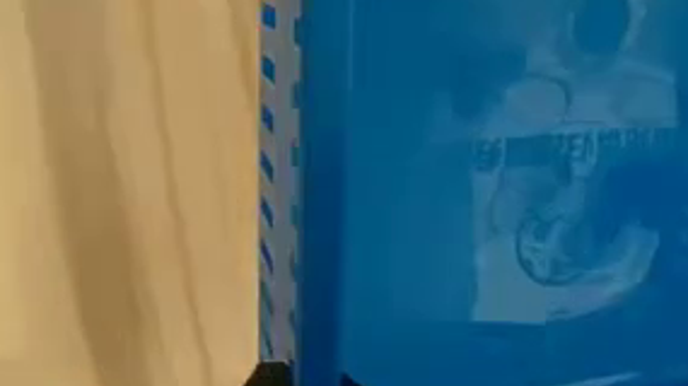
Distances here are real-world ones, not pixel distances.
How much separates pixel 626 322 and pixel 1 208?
238mm

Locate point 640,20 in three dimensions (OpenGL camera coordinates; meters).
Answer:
(0.077, 0.045, -0.224)

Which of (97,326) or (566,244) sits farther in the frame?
(97,326)

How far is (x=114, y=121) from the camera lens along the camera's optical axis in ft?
1.088

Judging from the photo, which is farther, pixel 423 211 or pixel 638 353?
pixel 638 353

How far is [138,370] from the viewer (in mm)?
327

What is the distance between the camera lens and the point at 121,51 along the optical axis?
1.099 feet

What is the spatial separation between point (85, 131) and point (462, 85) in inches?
7.34

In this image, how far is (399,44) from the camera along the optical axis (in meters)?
0.193

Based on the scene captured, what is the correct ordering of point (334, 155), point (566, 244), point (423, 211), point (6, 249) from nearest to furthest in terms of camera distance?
point (334, 155), point (423, 211), point (566, 244), point (6, 249)

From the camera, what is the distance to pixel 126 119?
0.333 m

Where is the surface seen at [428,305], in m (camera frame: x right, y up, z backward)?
(0.021, -0.030, -0.209)

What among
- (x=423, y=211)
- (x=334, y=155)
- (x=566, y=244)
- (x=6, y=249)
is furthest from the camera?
(x=6, y=249)

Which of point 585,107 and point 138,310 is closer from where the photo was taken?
point 585,107

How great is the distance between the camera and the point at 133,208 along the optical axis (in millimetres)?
332

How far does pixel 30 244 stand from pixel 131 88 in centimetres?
8.0

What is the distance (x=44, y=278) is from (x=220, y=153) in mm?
94

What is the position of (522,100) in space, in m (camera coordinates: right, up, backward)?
(0.044, 0.023, -0.211)

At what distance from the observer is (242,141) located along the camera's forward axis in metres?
0.350

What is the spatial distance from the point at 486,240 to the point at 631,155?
49 millimetres

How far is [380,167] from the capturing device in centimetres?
19.6

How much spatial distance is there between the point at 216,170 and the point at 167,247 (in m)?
0.040

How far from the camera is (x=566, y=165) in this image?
22.0 centimetres
